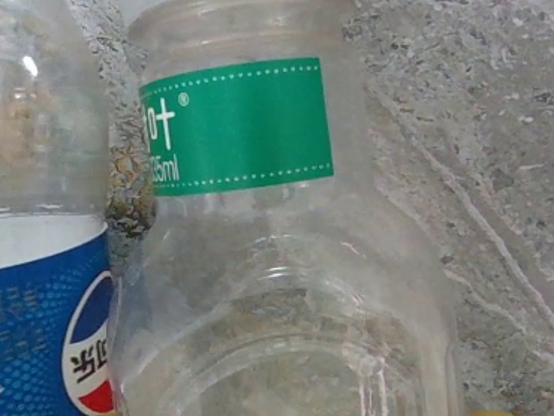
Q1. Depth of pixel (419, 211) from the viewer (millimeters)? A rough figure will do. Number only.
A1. 139

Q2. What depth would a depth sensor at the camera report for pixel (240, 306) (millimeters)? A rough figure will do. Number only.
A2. 98

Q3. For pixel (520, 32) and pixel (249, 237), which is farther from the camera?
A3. pixel (520, 32)

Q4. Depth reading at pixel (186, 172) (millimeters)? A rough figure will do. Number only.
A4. 99

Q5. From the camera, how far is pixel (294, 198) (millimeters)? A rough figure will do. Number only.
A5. 100

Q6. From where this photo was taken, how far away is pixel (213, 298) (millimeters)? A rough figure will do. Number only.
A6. 99

